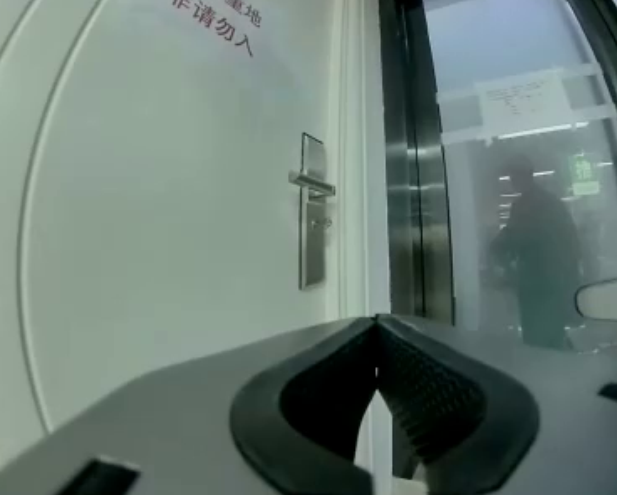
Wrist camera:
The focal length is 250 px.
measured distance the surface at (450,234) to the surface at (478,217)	11.6cm
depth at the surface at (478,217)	71.6cm
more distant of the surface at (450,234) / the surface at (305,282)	the surface at (450,234)
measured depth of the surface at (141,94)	28.1cm
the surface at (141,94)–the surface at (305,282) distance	43.0cm
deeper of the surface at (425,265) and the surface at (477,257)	the surface at (425,265)
